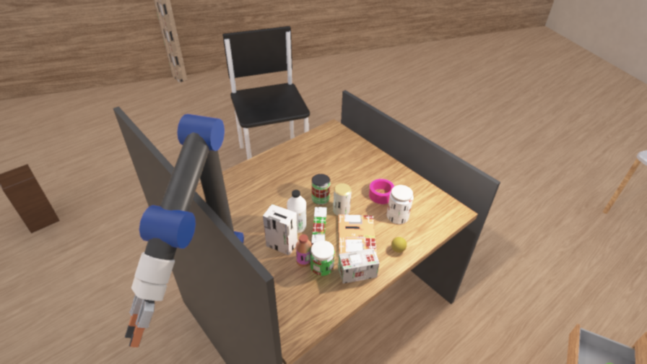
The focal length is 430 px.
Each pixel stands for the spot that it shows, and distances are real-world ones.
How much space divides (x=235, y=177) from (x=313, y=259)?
606 millimetres

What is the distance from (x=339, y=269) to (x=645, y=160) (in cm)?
197.6

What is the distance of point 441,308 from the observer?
86.27 inches

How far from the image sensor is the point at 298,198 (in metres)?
1.539

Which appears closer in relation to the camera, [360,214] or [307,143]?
[360,214]

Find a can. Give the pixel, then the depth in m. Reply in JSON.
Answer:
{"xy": [320, 189], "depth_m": 1.677}

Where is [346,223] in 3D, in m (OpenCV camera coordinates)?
(0.087, 0.158, 1.648)

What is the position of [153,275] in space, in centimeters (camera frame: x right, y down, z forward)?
(-37.6, 20.7, 95.6)

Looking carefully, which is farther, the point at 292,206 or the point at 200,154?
the point at 292,206

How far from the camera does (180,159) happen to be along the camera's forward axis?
106.3 centimetres

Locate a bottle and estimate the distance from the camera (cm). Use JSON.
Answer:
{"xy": [303, 251], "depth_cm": 145.5}

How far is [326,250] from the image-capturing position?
1.443m

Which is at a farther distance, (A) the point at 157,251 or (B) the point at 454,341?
(B) the point at 454,341

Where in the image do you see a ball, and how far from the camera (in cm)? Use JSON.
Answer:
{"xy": [398, 244], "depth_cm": 152.8}

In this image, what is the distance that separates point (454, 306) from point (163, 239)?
5.528 feet

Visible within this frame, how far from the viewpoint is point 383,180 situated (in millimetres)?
1781

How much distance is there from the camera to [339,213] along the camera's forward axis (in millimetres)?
1680

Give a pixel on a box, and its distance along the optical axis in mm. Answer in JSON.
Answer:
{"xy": [358, 265], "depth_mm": 1424}

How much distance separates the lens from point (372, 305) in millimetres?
2201

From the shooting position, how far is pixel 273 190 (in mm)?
1799

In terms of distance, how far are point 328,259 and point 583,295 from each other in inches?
63.47
